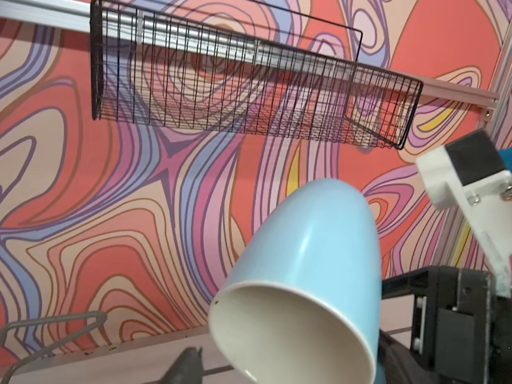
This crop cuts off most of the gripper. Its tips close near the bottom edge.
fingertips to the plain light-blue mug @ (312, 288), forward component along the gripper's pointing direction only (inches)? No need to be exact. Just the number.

1

